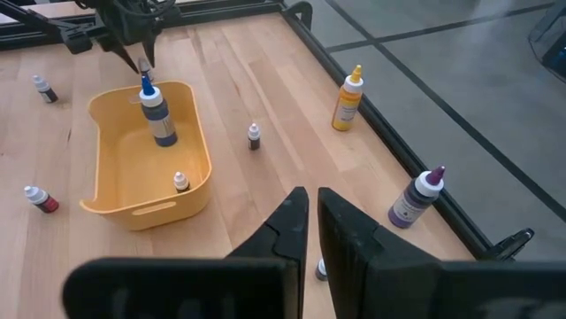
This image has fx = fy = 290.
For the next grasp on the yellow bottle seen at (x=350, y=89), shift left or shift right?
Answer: right
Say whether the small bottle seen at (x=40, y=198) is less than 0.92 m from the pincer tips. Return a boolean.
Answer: true
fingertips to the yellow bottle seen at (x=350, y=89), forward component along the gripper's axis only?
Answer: 35.0 cm
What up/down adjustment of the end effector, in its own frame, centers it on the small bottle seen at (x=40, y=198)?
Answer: 11.6 cm down
